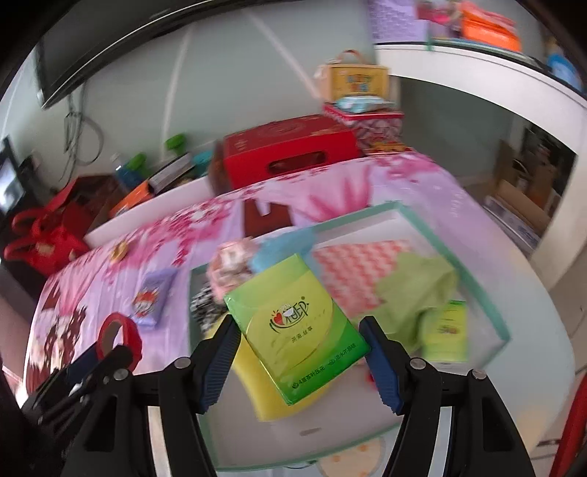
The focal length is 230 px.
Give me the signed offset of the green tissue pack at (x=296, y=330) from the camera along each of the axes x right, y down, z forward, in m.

(0.000, 0.032, 0.098)

